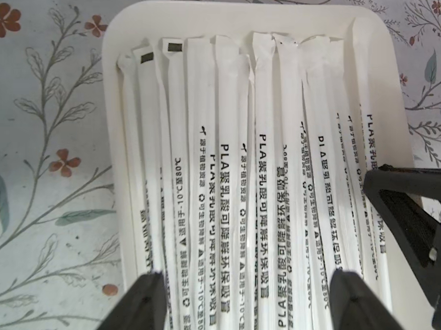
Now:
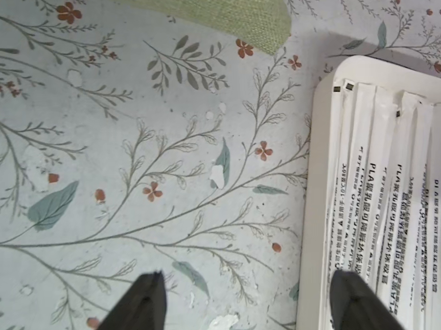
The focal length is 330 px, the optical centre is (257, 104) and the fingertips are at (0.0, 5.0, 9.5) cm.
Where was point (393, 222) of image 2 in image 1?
[265, 214]
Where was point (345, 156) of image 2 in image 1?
[181, 146]
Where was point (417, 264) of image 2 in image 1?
[310, 252]
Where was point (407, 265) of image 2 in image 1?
[297, 258]
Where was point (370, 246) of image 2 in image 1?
[239, 254]
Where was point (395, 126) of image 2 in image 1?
[248, 84]
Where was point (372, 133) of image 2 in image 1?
[219, 103]
